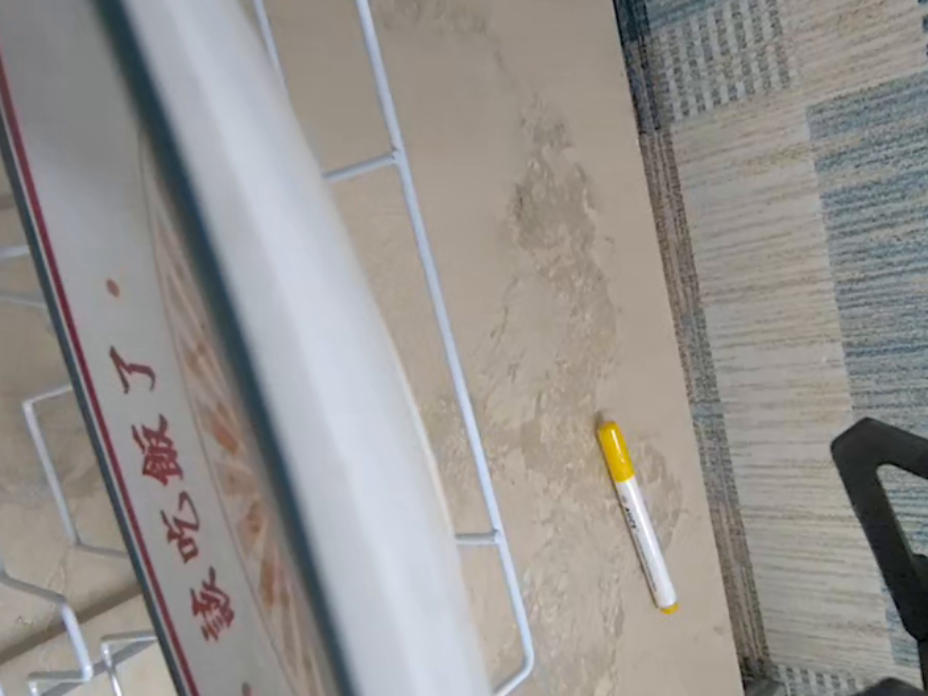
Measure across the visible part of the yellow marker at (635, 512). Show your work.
Real size: about 14.1 cm
Endpoints: (604, 419), (669, 612)
Apparent size = sqrt((669 - 604)^2 + (612 - 419)^2) = 204 px
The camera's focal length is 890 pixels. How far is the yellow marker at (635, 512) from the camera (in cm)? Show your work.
Depth = focal length * real size / apparent size = 890 * 14.1 / 204 = 61.5 cm
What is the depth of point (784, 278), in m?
0.661
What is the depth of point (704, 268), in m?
0.704
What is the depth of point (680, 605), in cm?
65.2
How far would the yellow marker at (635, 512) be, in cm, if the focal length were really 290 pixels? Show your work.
Depth = focal length * real size / apparent size = 290 * 14.1 / 204 = 20.0 cm
